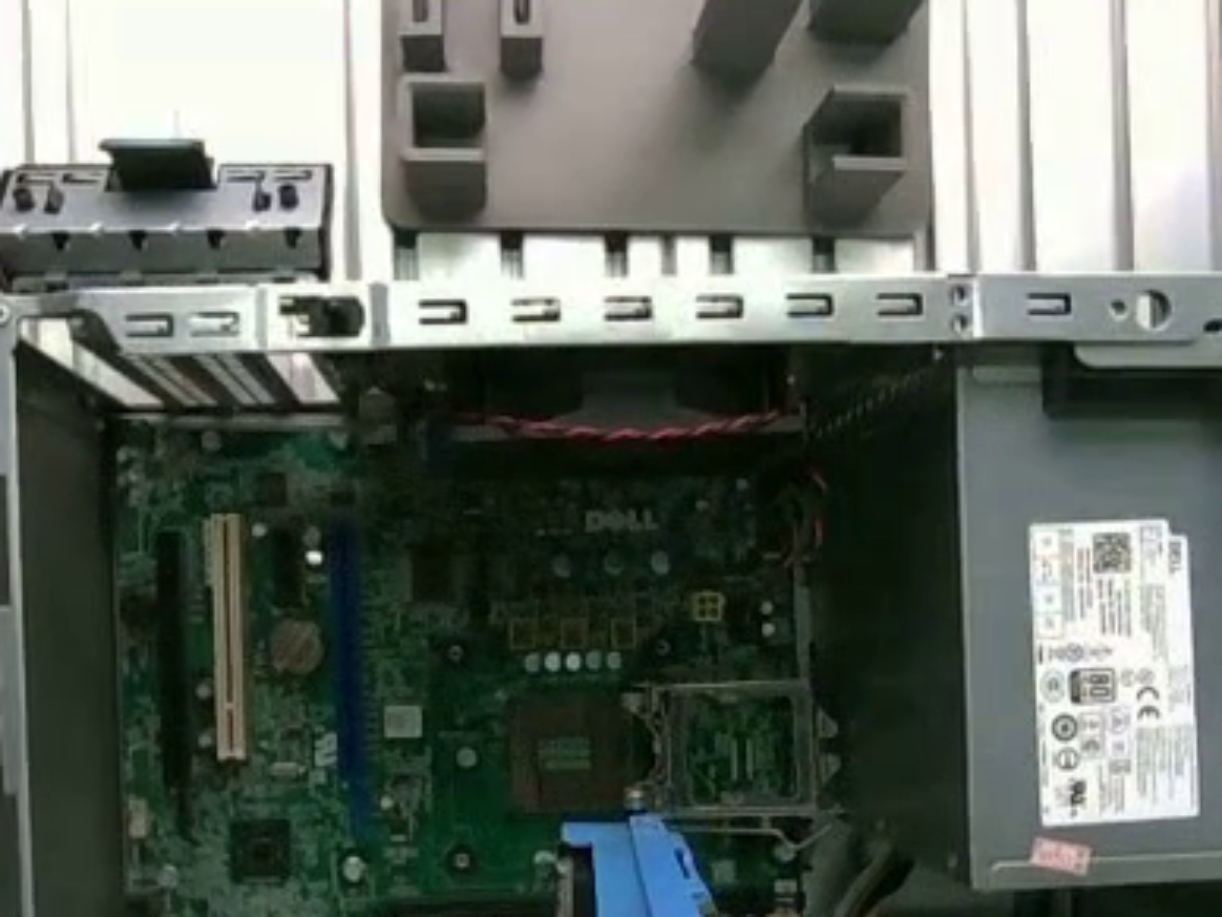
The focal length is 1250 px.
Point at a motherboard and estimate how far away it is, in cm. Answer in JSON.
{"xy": [414, 660], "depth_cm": 44.7}
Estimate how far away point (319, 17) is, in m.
0.461
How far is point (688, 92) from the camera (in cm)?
46.4
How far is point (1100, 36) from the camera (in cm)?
48.1
